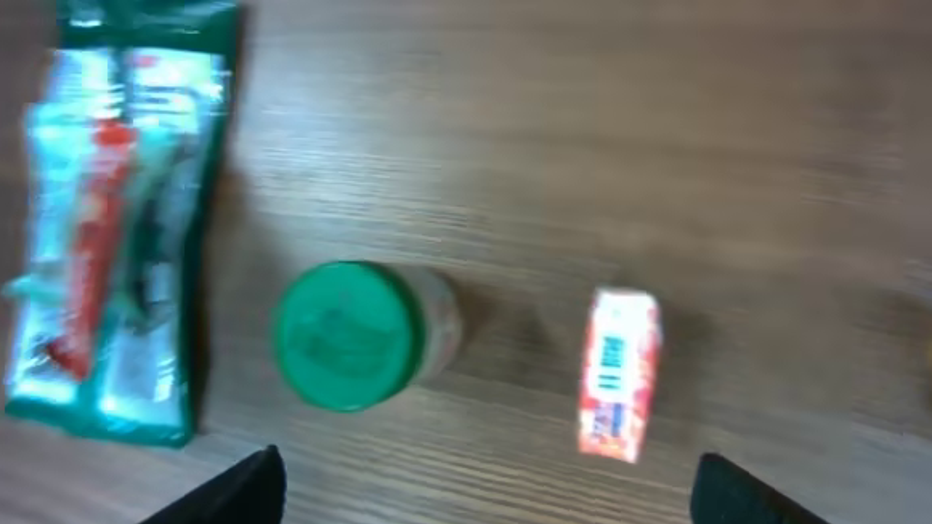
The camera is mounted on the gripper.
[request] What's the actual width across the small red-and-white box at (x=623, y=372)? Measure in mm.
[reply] 32
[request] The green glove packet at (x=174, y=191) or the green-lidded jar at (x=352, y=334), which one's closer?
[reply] green-lidded jar
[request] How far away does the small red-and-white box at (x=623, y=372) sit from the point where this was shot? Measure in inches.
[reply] 8.8
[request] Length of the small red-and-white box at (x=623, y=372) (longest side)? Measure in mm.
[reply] 74
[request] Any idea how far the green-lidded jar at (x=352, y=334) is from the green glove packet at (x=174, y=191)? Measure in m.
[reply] 0.187
